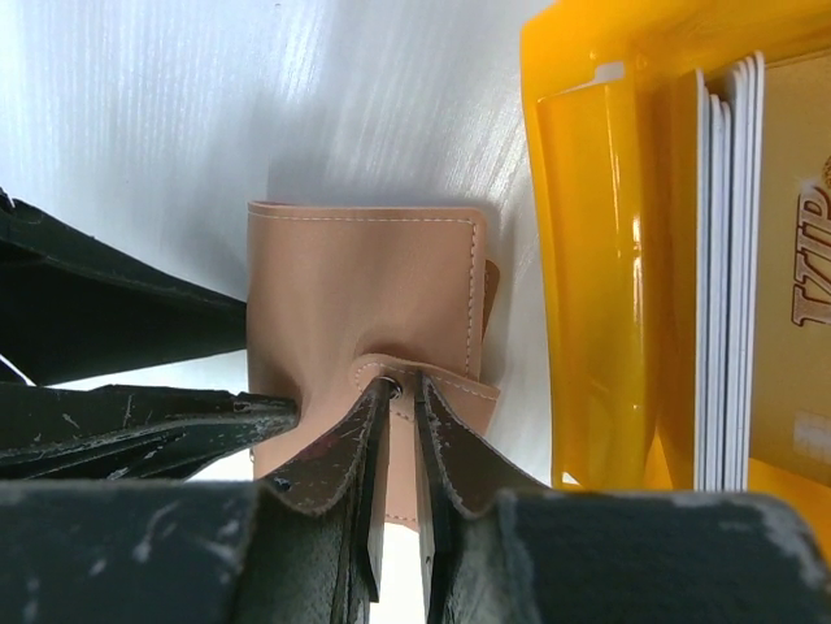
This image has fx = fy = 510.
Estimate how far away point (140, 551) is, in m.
0.03
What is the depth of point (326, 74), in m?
0.15
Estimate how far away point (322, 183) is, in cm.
15.9
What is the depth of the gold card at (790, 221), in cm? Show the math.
Actual size: about 8.6 cm
Endpoints: (790, 61), (790, 469)
Size in the image = 469 - 61 = 408 px
Depth = focal length * actual size / size in the image = 510 * 8.6 / 408 = 10.8 cm
